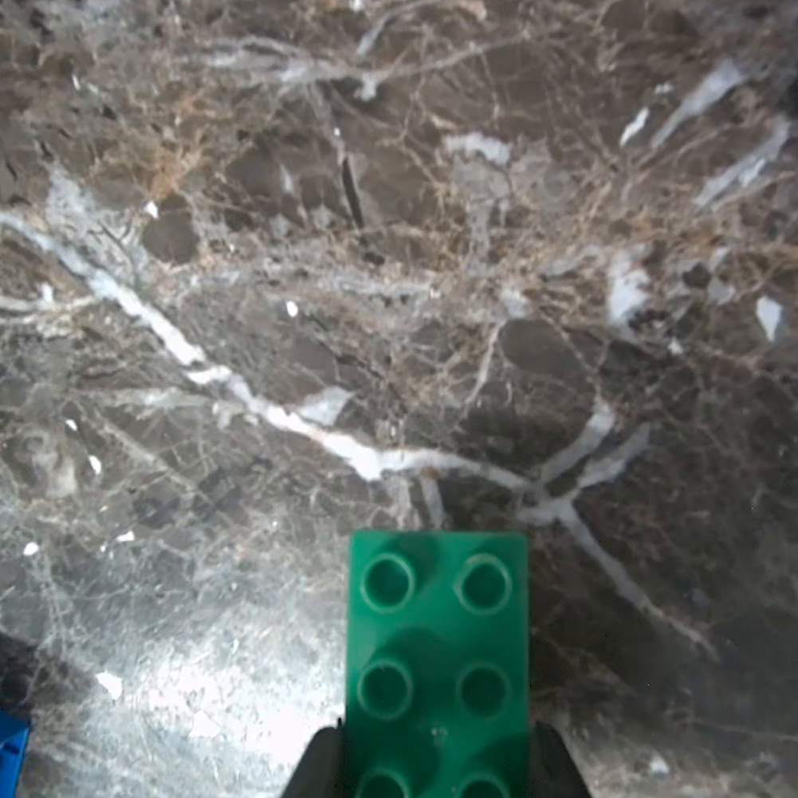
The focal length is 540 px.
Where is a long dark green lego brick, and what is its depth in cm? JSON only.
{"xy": [436, 721], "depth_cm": 8.8}
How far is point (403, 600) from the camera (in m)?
0.091
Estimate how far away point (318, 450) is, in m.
0.134
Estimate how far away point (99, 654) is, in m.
0.144
